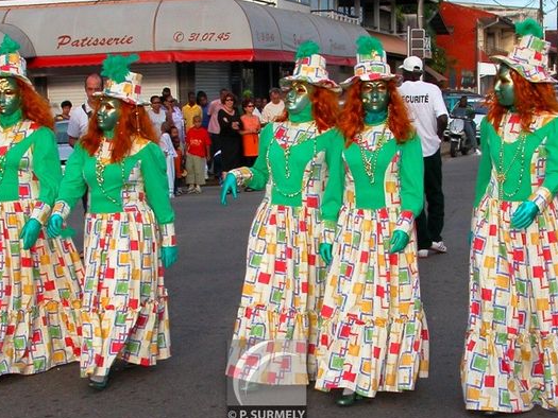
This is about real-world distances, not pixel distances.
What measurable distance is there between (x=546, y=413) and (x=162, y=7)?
70.5ft

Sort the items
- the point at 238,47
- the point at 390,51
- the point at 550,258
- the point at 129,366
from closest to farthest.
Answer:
the point at 550,258
the point at 129,366
the point at 238,47
the point at 390,51

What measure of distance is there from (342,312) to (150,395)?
1323 mm

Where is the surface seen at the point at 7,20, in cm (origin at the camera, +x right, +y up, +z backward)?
(-720, 501, -2679)

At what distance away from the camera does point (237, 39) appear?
2489 cm

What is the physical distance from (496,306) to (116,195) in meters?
2.34

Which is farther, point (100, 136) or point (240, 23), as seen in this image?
point (240, 23)

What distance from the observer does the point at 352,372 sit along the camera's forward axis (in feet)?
18.2

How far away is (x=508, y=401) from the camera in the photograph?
5388mm

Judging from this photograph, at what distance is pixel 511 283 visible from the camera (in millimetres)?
5365

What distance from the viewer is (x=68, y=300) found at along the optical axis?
6538 mm

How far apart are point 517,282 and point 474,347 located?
1.35ft

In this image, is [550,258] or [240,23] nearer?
[550,258]

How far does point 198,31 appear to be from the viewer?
25000 mm

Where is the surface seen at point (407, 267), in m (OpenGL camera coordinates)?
(0.72, -0.33, -5.67)

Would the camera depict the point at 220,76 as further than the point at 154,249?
Yes

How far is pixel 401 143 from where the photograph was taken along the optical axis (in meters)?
5.71

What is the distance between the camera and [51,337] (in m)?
6.51

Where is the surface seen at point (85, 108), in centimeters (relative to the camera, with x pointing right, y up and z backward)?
(-205, 106, -1070)

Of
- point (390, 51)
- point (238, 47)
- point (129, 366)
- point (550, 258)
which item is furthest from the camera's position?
point (390, 51)

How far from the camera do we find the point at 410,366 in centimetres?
558

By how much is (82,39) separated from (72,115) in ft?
50.9

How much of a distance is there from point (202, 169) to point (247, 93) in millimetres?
1751
